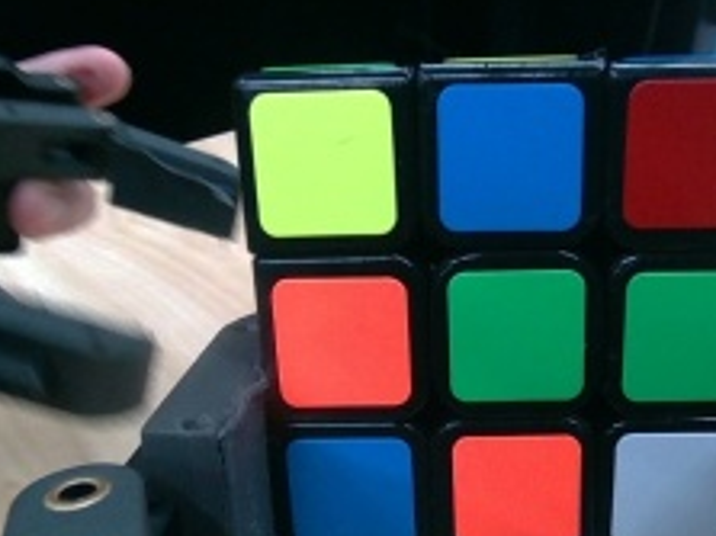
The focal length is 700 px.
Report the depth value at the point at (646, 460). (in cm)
~7.9 centimeters
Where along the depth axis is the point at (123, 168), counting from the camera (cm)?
~21.8 centimeters
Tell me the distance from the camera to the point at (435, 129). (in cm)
~7.4 centimeters
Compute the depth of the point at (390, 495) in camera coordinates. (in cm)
~8.4 centimeters
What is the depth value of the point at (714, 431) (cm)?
~7.7 centimeters
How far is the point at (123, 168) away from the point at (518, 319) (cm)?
~16.9 centimeters
